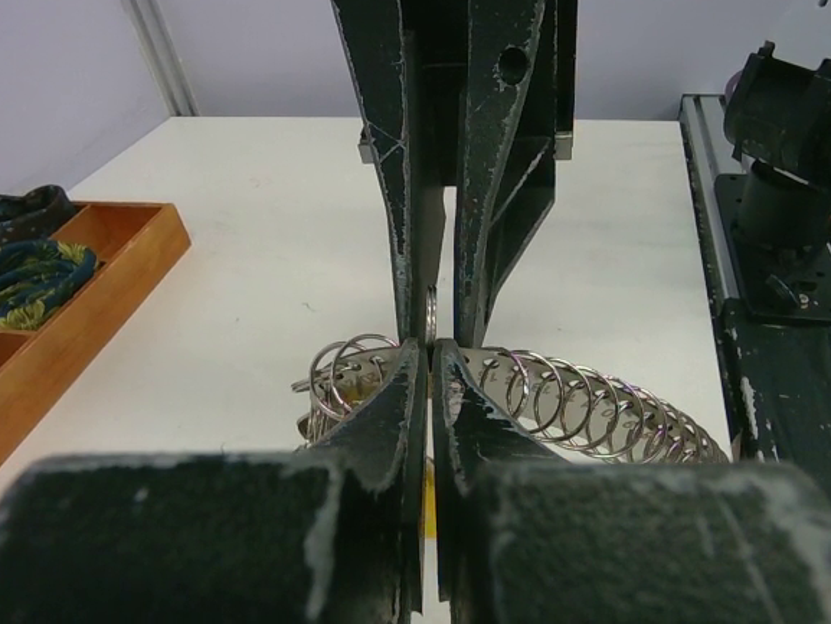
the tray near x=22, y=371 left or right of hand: left
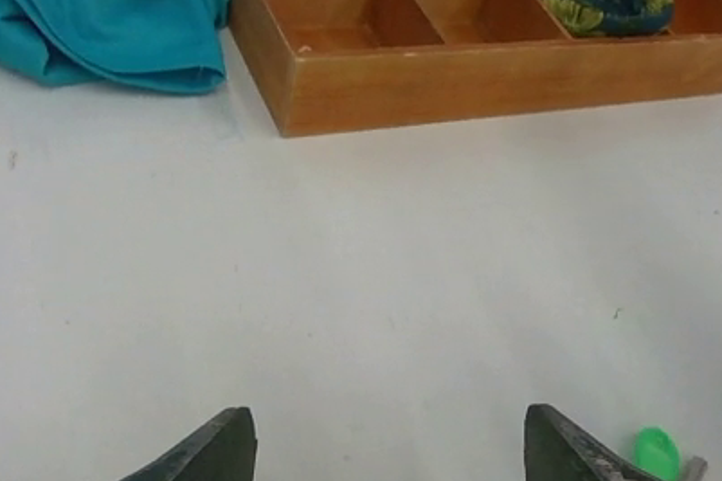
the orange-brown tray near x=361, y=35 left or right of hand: left
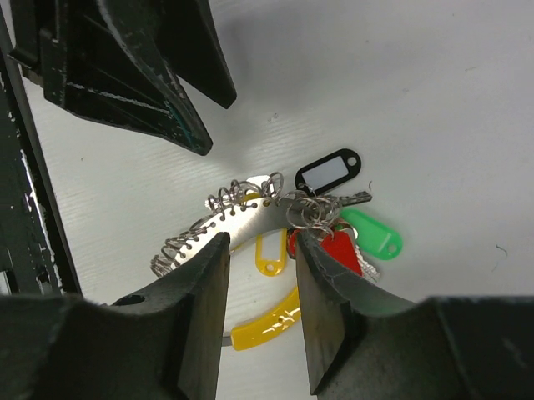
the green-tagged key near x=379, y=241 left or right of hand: right
